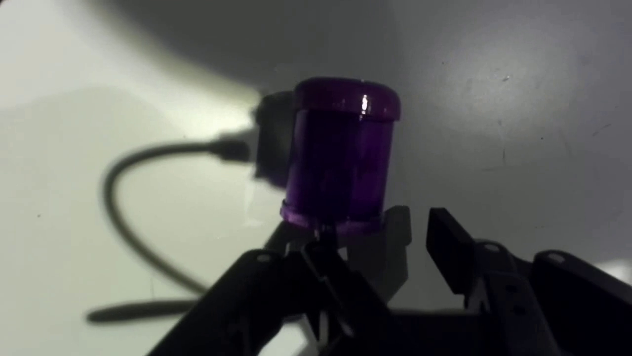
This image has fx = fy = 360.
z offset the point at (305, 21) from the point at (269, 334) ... 54 millimetres
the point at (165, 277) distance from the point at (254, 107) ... 99 millimetres
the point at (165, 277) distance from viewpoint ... 188 millimetres
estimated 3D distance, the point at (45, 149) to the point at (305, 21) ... 139 millimetres
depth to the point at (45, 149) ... 175 millimetres
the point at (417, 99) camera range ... 180 millimetres
